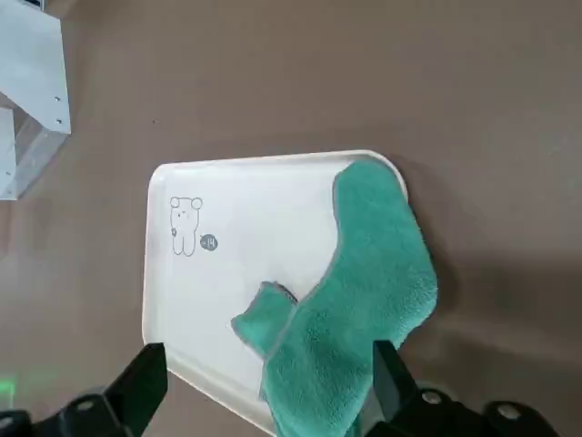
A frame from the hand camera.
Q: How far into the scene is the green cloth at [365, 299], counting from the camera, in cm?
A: 20.8 centimeters
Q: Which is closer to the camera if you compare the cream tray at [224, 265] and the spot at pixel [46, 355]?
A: the cream tray at [224, 265]
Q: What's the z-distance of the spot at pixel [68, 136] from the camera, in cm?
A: 61.6 centimeters
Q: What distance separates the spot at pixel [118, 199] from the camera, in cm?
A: 48.7 centimeters
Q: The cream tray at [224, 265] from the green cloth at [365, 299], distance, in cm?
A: 16.7 centimeters
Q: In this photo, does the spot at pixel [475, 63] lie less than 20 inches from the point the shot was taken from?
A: yes
